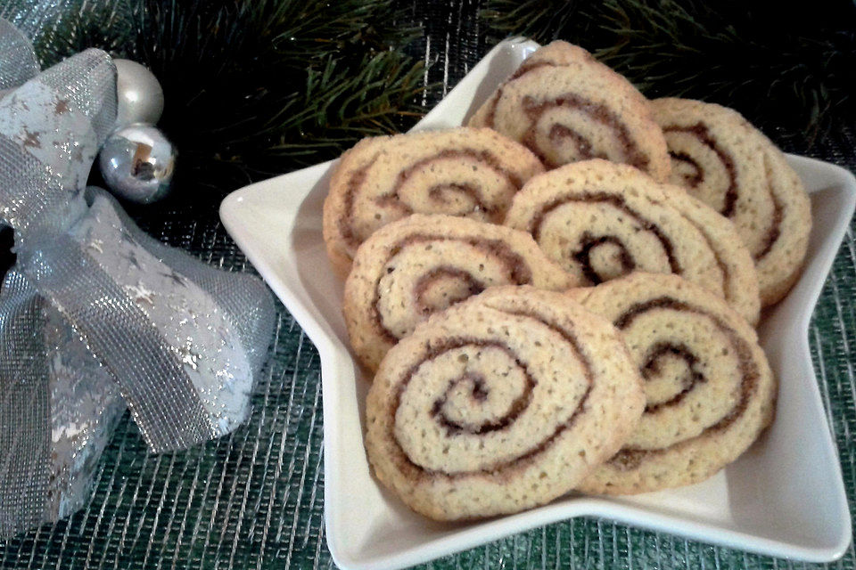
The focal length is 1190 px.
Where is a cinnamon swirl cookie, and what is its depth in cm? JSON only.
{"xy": [499, 403], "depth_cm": 26.9}
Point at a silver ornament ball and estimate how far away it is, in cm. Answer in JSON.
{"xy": [137, 163], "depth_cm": 31.4}
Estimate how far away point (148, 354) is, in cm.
29.0
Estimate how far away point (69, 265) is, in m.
0.29
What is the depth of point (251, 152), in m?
0.34
